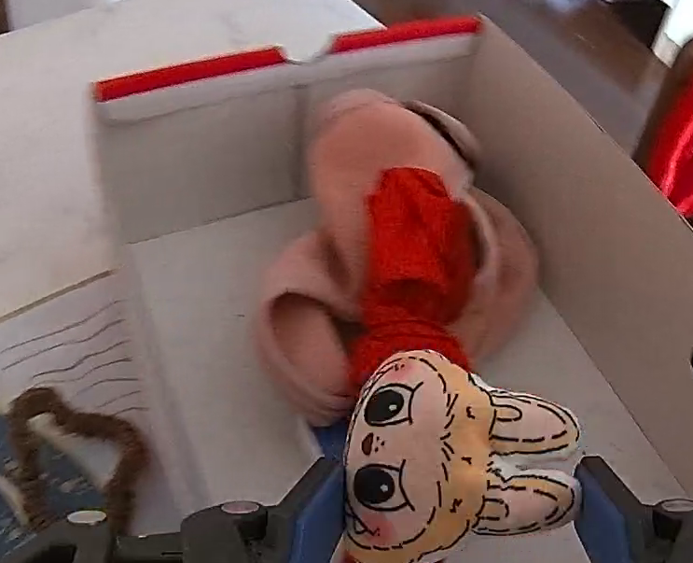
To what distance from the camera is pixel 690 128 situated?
1.915 ft

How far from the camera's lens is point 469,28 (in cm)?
35.4

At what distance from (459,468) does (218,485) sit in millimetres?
189

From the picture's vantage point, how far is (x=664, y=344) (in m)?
0.287

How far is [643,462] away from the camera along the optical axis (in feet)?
1.001

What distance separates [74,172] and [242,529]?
14.24 inches

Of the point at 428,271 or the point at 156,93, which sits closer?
the point at 428,271

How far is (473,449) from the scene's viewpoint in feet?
0.430

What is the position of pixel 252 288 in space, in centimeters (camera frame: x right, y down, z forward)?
(-4.9, 0.3, 36.0)

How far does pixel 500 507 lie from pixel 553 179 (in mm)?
242

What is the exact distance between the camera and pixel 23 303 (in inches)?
13.71

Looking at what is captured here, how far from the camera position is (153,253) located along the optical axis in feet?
1.203

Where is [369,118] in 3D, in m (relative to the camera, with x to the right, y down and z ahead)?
(0.009, -0.074, 0.313)

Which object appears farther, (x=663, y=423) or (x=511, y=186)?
(x=511, y=186)

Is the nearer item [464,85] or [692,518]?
[692,518]

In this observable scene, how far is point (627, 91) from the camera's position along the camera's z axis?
5.970 ft

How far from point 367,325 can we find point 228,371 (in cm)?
9.2

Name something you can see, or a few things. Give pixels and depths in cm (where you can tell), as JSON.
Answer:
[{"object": "brown hair tie", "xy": [66, 442]}, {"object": "red-edged cardboard box", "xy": [206, 255], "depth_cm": 37.0}, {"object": "small bunny-face plush", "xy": [458, 470], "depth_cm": 12.8}]
